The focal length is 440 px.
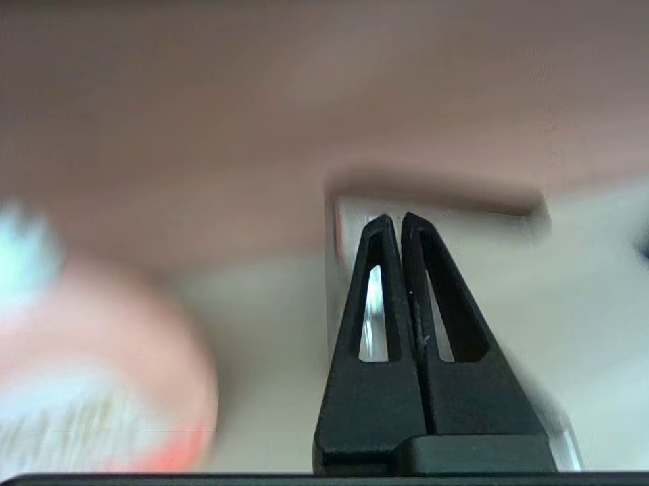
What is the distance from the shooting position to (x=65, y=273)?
7.04 inches

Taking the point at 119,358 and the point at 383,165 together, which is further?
the point at 383,165

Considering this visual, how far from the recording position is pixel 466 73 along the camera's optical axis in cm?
27.5

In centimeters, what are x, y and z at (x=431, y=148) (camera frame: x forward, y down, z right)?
(29.6, -6.5, 7.4)

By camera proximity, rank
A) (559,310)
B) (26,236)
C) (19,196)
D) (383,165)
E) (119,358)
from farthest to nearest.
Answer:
1. (559,310)
2. (383,165)
3. (19,196)
4. (119,358)
5. (26,236)

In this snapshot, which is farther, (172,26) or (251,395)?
(251,395)

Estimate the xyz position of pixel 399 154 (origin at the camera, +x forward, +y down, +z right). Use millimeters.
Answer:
(291, -59, 51)

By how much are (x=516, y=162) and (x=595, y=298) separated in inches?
5.54

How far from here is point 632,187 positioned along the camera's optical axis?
0.36 metres

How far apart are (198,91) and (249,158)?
47mm

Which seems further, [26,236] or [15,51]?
[15,51]

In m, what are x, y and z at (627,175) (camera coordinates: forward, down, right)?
(0.362, -0.059, 0.266)

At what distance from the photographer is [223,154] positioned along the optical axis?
10.19 inches

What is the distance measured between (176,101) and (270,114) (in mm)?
50

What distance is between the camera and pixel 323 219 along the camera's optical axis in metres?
0.30

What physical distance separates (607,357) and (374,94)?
0.835 ft

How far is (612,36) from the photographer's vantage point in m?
0.29

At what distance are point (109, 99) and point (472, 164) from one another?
232mm

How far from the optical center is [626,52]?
0.30 metres

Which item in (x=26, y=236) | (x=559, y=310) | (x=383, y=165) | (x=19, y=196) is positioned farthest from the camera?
(x=559, y=310)

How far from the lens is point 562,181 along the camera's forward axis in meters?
0.34

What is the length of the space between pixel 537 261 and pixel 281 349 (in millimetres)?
230

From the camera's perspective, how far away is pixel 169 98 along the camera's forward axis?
0.23 metres
